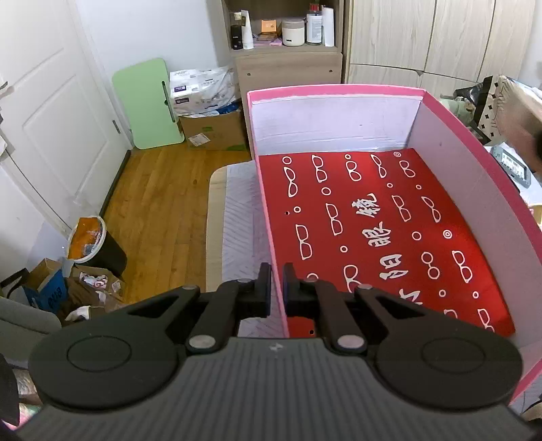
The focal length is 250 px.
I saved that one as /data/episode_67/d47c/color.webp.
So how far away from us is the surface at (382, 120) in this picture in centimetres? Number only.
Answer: 26.7
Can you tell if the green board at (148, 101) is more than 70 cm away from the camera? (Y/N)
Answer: Y.
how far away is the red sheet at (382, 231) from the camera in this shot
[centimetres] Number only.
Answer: 21.9
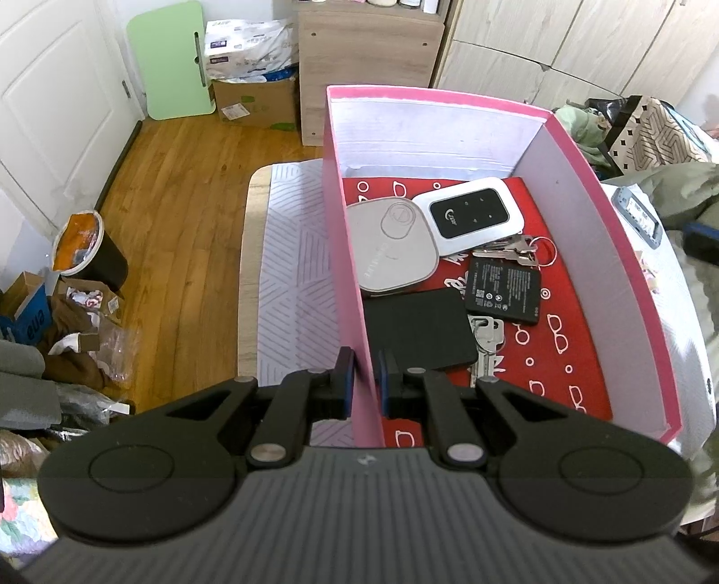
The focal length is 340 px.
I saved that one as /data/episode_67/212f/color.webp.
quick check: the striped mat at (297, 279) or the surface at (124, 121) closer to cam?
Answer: striped mat at (297, 279)
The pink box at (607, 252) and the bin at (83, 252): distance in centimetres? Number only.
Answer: 118.5
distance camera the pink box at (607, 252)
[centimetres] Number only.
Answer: 21.7
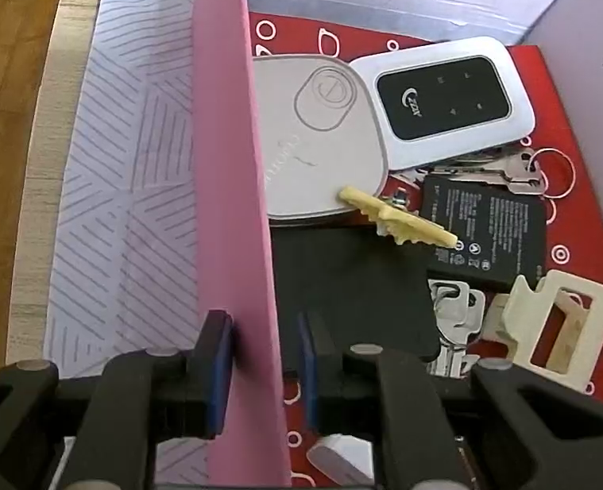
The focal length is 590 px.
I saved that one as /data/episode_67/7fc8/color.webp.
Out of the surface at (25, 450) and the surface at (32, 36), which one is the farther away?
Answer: surface at (32, 36)
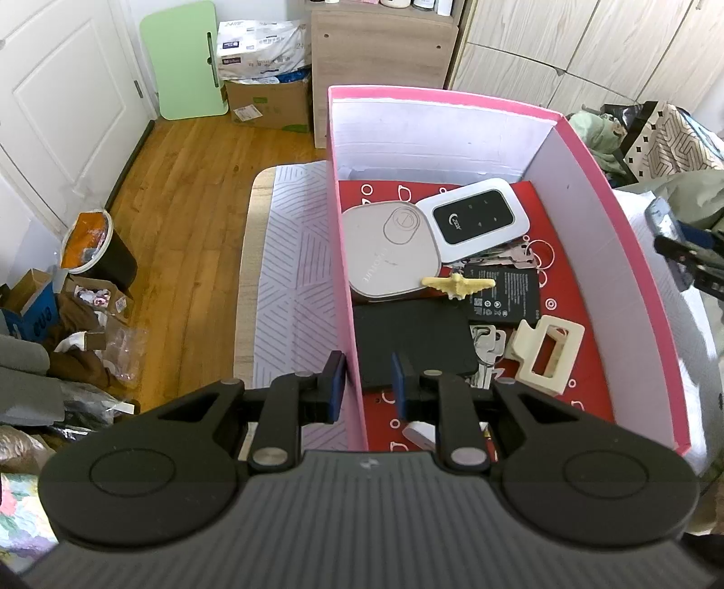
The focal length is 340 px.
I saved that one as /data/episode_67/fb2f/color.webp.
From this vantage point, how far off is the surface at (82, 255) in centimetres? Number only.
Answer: 76.5
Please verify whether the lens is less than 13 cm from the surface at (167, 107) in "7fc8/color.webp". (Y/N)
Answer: N.
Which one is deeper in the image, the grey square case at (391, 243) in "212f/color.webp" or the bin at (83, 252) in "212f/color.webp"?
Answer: bin
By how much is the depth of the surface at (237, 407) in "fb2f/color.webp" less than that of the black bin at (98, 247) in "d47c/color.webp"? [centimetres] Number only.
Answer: 74.6
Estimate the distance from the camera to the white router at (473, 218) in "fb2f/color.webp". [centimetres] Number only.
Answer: 27.6
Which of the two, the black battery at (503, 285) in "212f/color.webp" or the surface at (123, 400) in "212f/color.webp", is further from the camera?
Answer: surface at (123, 400) in "212f/color.webp"
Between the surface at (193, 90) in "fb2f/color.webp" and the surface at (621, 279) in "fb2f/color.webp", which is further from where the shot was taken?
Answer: surface at (193, 90) in "fb2f/color.webp"
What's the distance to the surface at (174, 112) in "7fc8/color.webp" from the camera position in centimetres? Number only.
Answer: 26.6
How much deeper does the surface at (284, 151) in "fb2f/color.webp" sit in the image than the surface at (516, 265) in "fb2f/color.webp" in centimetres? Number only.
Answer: 102.5
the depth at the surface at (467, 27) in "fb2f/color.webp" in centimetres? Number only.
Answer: 79.0
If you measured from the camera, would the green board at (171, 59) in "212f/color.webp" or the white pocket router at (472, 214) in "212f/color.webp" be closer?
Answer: white pocket router
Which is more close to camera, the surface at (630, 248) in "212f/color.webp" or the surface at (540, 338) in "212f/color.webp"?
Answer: surface at (630, 248) in "212f/color.webp"
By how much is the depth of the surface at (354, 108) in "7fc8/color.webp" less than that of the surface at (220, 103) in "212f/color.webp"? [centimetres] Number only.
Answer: 94.5
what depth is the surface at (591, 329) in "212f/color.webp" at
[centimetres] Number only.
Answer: 24.0
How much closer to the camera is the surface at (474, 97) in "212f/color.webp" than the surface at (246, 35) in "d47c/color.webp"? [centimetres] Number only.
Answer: 66.4
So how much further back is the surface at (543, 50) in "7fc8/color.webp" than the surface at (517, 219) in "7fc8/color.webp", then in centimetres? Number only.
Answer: 5.2
